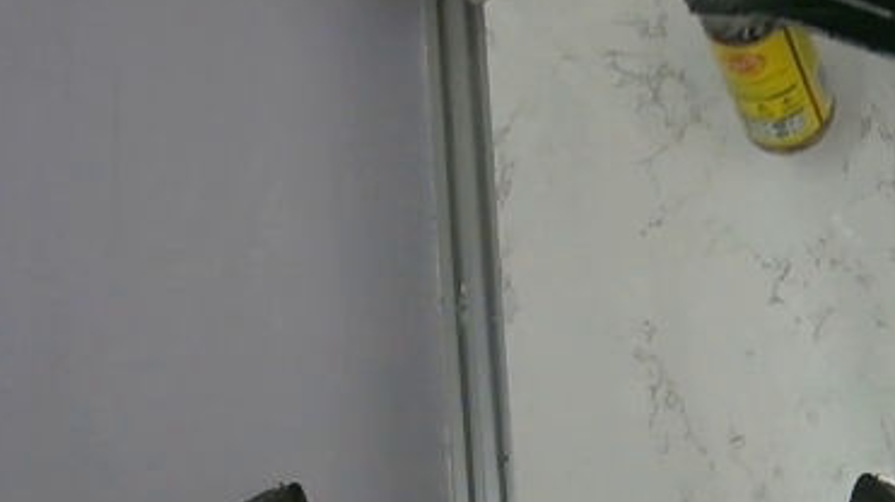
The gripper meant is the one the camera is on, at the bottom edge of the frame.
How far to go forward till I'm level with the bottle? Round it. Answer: Roughly 27 centimetres
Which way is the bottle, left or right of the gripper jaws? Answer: Right
